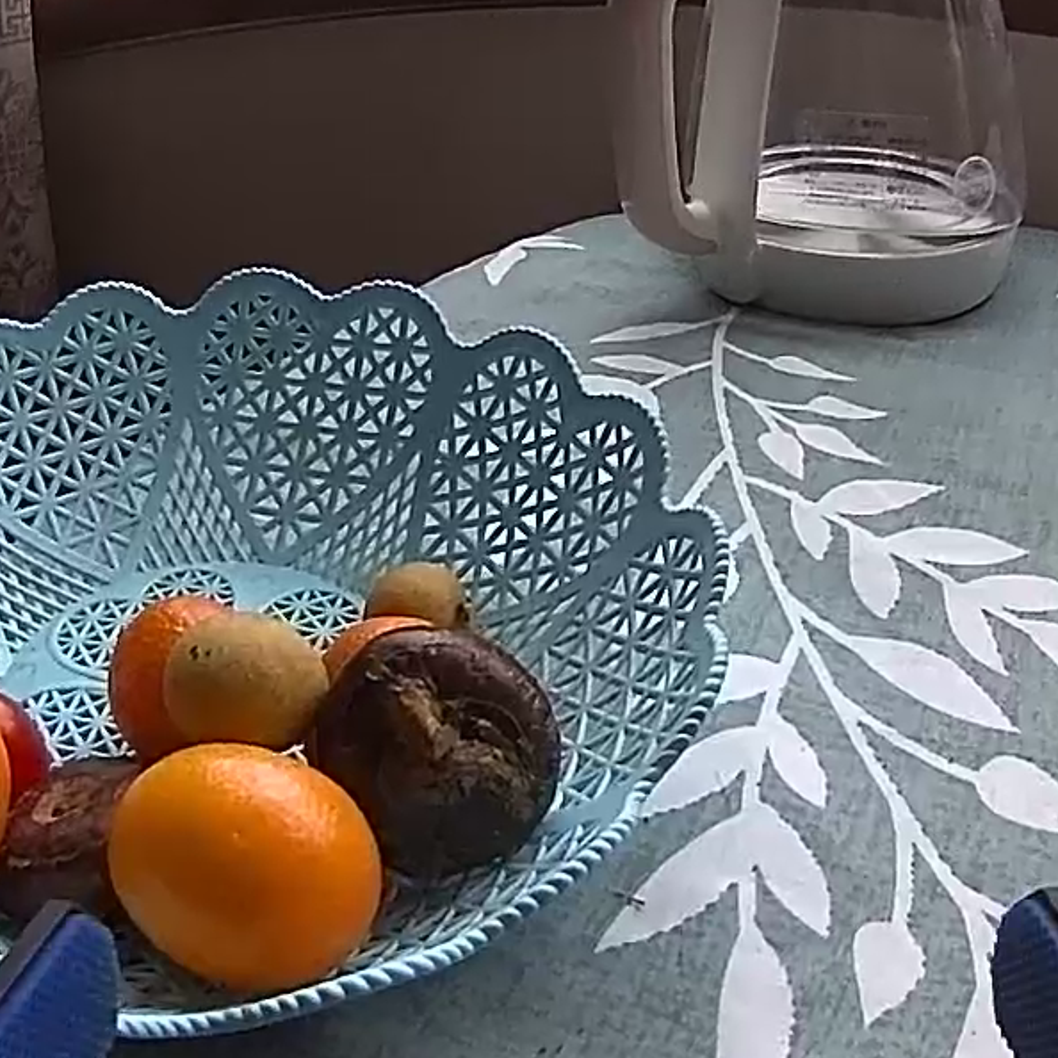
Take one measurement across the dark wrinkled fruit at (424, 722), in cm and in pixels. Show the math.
Real span ≈ 4.3 cm
Endpoints: (368, 645), (516, 848)
Span in pixels = √((516 - 368)² + (848 - 645)²) = 251 px
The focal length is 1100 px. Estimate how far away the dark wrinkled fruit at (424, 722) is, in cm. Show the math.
Distance = focal length · real span / span in pixels = 1100 · 4.3 / 251 = 18.8 cm
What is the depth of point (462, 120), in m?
0.721
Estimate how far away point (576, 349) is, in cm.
38.9
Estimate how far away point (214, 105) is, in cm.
80.7
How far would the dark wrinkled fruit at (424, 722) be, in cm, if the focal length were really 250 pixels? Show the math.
Distance = focal length · real span / span in pixels = 250 · 4.3 / 251 = 4.3 cm
